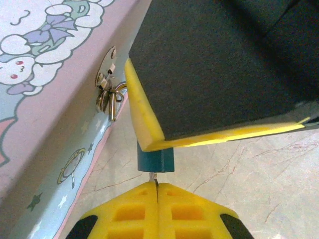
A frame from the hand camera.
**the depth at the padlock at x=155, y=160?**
0.086 m

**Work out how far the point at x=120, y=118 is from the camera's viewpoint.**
0.148 m

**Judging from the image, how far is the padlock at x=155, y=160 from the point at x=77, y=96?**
0.042 m

